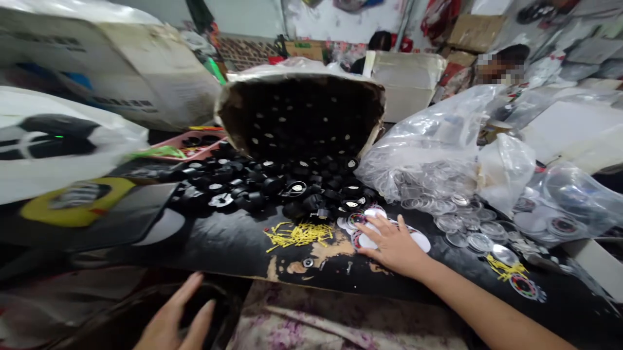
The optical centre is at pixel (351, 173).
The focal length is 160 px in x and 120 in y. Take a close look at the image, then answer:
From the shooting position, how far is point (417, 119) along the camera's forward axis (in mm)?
335

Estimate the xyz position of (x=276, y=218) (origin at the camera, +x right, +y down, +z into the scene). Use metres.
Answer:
(-0.173, 0.137, 0.362)

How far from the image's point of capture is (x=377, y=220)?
0.35 meters

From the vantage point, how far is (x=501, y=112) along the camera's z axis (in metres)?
1.00

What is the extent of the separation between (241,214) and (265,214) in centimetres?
5.1

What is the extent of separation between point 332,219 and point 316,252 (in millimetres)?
90

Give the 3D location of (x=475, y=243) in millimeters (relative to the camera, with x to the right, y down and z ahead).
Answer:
(280, 210, 354)

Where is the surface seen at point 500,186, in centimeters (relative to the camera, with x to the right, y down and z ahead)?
(34.7, 3.8, 36.5)

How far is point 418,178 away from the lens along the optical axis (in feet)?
1.49

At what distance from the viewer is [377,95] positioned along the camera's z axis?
0.36 meters

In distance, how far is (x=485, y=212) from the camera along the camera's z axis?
1.394 feet

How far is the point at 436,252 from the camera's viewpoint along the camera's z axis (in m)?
0.33

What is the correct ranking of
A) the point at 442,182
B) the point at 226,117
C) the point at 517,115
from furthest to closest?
the point at 517,115
the point at 442,182
the point at 226,117

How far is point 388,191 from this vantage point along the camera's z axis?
1.264 ft

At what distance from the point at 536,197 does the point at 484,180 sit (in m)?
0.12

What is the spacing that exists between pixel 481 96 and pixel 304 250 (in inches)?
19.85

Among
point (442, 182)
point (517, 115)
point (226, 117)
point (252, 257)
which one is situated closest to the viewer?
point (252, 257)

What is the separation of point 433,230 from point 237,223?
1.493ft

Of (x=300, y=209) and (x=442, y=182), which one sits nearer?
(x=300, y=209)

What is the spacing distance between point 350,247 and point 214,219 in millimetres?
312

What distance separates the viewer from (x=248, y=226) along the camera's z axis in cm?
34.1

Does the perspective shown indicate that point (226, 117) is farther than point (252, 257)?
Yes
